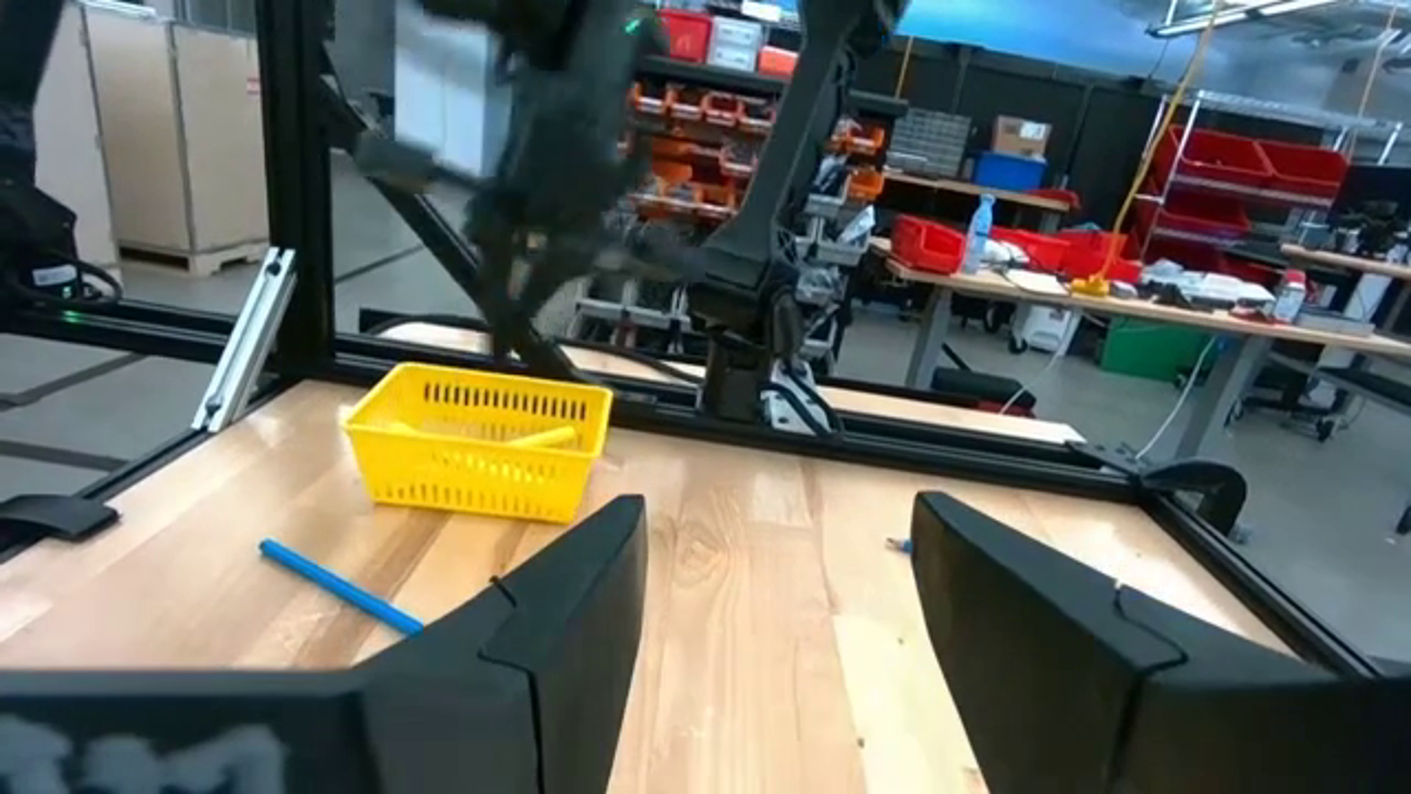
**Question:** What's the yellow basket's width (centimetres)? Leave out the unit.
**Answer:** 14.7

**Question:** How far would I have to move to get from the blue pen seen at column 272, row 548 to the yellow basket seen at column 488, row 475 in a straight line (centimetres)? Leave out the unit.
**Answer:** 11.9

**Question:** Tell me the distance between the camera and the blue pen seen at column 272, row 548. (Unit: centimetres) Leave out the unit.
**Answer:** 37.5

**Question:** Tell me the distance between the camera and the yellow basket. (Unit: centimetres) Leave out the unit.
**Answer:** 43.3

